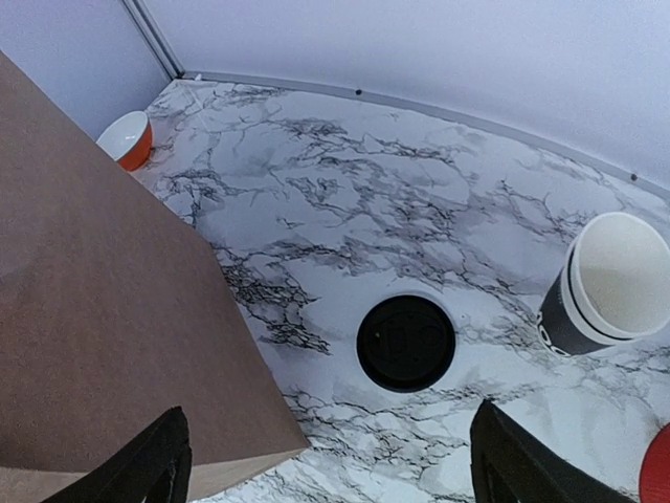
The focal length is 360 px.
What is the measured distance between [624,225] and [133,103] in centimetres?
80.8

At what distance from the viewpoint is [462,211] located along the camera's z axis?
1.199 ft

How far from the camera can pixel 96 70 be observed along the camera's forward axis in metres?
0.534

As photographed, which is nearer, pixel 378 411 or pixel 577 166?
pixel 378 411

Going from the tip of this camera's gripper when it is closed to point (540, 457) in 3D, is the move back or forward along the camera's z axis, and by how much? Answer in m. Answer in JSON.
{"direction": "back", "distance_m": 0.032}

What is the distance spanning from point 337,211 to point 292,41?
0.293m

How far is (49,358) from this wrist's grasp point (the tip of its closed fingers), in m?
0.098

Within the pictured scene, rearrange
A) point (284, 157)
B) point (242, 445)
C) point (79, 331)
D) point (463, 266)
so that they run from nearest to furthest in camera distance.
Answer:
point (79, 331), point (242, 445), point (463, 266), point (284, 157)

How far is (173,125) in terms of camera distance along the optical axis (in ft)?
1.843

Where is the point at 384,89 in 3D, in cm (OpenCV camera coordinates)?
(8.5, -23.0, 48.8)

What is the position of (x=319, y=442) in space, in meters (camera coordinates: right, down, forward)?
(-0.006, 0.172, 0.289)

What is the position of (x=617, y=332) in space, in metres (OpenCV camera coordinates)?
(0.178, 0.052, 0.167)

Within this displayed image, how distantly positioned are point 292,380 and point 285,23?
47.5 cm

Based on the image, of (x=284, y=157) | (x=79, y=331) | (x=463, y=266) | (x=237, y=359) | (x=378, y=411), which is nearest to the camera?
(x=79, y=331)

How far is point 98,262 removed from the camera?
0.523ft

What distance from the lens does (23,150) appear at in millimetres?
129

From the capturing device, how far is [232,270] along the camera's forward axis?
393mm

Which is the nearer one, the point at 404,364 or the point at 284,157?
the point at 404,364

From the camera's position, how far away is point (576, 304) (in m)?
0.192

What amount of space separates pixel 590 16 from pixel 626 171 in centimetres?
21.3

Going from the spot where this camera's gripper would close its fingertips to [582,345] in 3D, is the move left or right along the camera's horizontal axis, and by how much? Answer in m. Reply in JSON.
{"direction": "right", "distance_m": 0.186}

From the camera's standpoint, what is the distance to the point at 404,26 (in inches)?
14.89

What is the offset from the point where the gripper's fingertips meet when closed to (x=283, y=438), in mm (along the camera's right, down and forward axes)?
(-34, 92, 154)

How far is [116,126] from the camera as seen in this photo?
1.718 feet

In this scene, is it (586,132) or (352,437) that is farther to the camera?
(586,132)

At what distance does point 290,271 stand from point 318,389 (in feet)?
0.411

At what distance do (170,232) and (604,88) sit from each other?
1.551 ft
